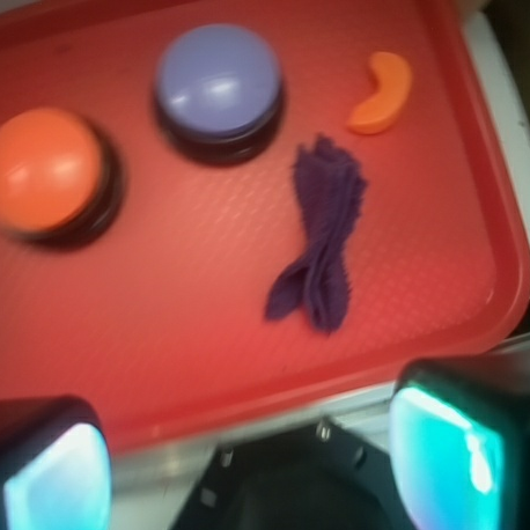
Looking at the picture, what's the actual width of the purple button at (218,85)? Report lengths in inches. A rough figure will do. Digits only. 3
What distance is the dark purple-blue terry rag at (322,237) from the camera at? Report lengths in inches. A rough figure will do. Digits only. 10
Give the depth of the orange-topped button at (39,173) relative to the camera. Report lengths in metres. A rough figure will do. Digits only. 0.21
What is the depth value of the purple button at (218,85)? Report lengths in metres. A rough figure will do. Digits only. 0.22
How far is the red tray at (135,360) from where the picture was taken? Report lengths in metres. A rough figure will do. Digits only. 0.25
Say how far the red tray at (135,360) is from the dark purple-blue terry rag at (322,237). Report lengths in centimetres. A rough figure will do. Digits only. 14
